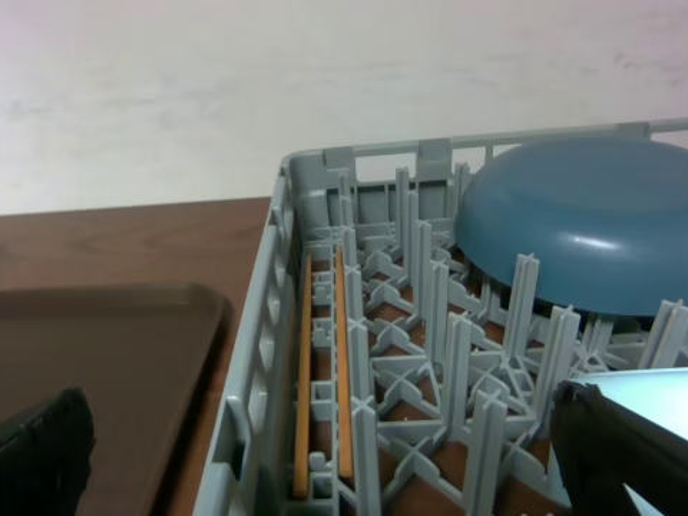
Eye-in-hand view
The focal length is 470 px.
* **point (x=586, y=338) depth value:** 31.6 centimeters
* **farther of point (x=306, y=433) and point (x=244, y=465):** point (x=306, y=433)
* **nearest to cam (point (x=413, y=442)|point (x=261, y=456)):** point (x=261, y=456)
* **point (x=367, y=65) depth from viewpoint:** 52.9 centimeters
